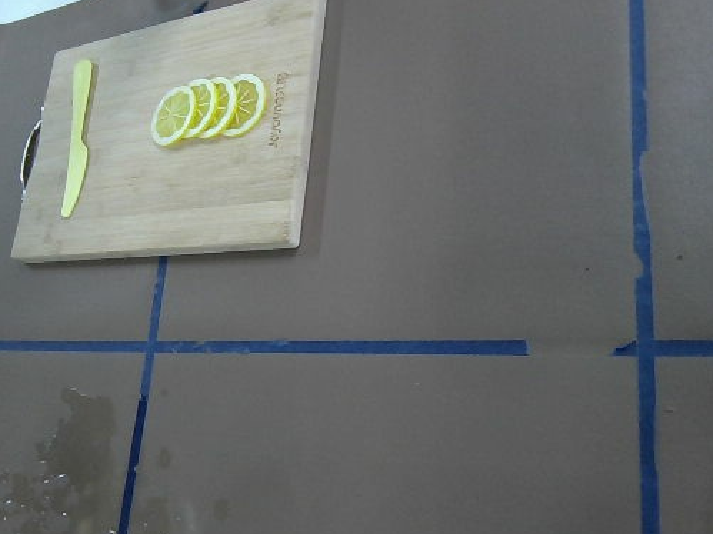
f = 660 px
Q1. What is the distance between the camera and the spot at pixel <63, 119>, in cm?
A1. Roughly 69 cm.

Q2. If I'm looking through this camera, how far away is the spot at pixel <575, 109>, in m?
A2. Roughly 0.47 m.

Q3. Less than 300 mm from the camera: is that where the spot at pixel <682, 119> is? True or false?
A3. False.

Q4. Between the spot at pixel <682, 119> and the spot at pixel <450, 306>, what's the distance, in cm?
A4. Roughly 19 cm.

